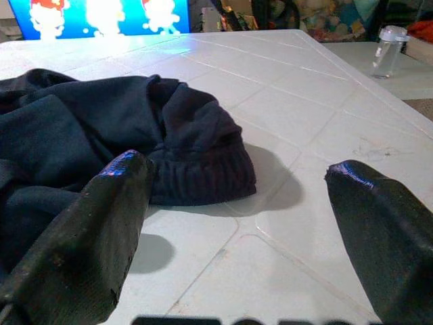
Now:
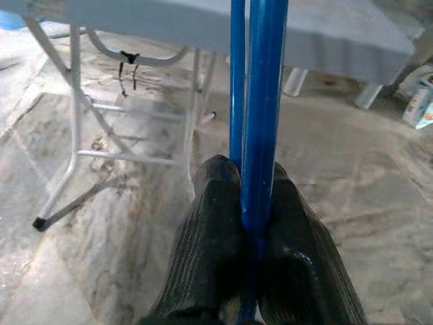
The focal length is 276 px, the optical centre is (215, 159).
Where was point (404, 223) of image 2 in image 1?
out of view
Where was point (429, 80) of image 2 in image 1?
out of view
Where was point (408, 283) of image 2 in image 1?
out of view
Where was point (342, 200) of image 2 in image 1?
out of view
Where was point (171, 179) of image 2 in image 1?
out of view
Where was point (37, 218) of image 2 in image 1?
out of view
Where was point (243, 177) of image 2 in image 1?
on the gripper
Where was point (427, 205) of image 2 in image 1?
out of view
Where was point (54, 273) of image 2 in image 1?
out of view
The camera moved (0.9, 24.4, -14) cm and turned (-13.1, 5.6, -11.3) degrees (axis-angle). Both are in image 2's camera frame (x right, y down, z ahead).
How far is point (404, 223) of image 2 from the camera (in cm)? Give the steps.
In image 1: out of view, so can't triangulate
Estimated depth ~ 105.2 cm
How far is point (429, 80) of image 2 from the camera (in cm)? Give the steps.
In image 1: out of view, so can't triangulate
Estimated depth ~ 138.7 cm
